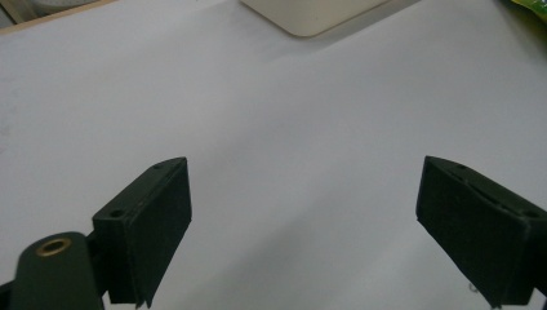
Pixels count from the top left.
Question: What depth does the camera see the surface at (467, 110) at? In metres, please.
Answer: 0.205 metres

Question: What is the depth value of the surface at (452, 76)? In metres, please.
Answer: 0.229 metres

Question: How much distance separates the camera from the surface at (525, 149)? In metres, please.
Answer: 0.183 metres

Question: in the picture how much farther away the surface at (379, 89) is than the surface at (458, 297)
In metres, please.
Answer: 0.089 metres

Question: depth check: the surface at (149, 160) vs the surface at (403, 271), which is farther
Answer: the surface at (149, 160)

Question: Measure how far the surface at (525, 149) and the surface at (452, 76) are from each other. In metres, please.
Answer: 0.078 metres

